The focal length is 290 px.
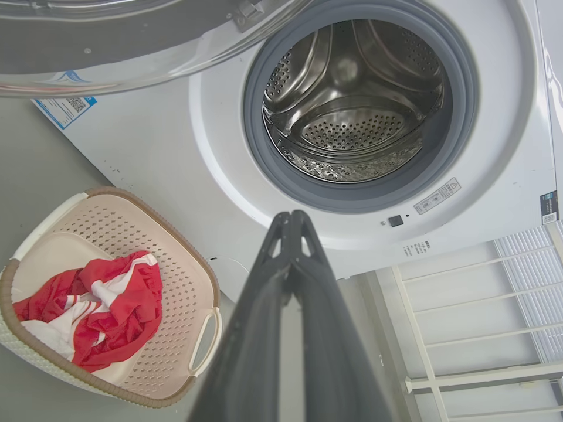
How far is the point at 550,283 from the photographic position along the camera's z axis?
1.440m

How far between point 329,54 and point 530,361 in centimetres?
189.8

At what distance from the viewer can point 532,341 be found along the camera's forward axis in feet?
4.812

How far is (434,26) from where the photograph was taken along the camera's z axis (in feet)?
1.129

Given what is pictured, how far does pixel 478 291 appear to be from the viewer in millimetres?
1670

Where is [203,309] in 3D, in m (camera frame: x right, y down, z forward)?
(-0.144, 0.181, 0.541)

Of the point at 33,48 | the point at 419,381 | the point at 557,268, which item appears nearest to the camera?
the point at 33,48

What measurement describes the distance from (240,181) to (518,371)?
1914mm

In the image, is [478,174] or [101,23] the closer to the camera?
[101,23]

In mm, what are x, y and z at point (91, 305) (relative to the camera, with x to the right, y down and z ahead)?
(-266, 133, 411)

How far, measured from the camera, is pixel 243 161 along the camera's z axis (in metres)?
0.507

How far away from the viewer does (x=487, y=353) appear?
159.2 cm

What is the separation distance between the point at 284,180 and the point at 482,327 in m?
1.785

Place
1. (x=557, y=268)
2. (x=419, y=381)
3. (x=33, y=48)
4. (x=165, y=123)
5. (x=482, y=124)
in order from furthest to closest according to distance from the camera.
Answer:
(x=419, y=381)
(x=557, y=268)
(x=165, y=123)
(x=482, y=124)
(x=33, y=48)

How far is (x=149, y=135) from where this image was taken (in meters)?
0.485

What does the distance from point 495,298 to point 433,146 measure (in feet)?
5.248

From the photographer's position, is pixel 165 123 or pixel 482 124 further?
pixel 165 123

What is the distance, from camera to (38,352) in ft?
1.016

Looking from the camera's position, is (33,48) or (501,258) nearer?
(33,48)

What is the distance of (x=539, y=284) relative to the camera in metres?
1.473

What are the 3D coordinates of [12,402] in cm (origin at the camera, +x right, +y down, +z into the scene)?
(-36.2, 25.8, 38.2)

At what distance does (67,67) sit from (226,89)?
0.729ft

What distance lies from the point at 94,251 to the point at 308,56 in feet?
2.099
